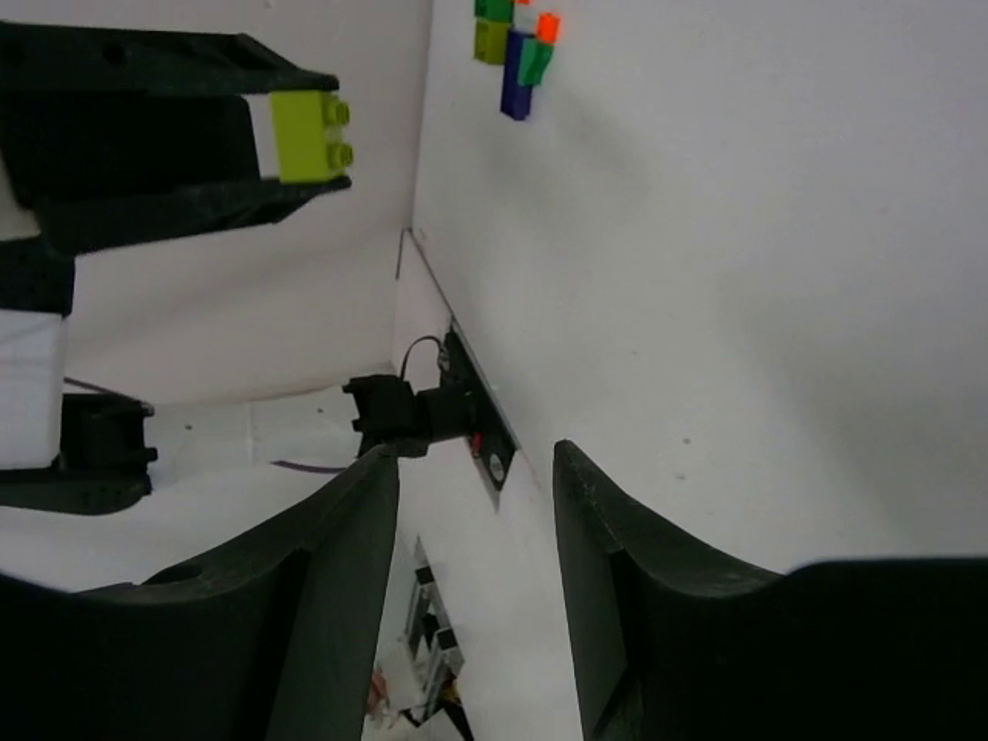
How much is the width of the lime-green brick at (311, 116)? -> 2.5 centimetres
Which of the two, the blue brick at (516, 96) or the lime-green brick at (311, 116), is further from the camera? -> the blue brick
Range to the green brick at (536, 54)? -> 44.1 centimetres
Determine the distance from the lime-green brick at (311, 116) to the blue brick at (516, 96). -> 29.2 centimetres
